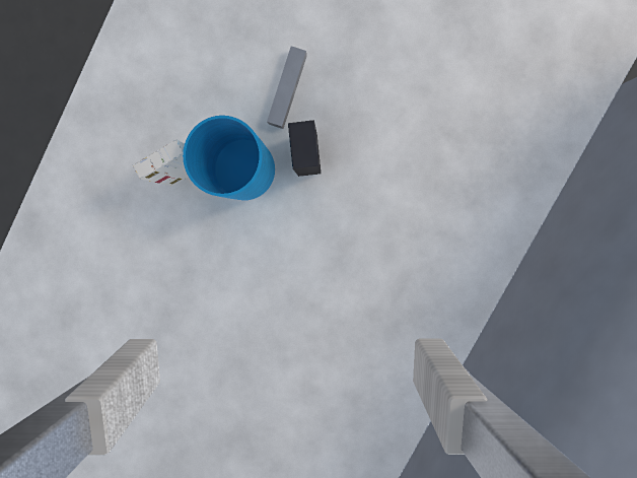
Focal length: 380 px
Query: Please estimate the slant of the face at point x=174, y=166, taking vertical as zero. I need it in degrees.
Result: 0
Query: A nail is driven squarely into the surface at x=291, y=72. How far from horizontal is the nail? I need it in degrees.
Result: 90
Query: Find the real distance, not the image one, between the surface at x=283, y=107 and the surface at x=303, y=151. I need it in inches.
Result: 3.2
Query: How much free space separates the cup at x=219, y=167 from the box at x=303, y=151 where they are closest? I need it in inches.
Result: 1.0
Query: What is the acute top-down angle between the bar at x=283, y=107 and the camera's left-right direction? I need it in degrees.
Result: 71
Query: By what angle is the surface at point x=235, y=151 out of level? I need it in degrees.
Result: 0
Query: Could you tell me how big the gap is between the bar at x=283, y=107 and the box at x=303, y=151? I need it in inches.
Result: 0.6
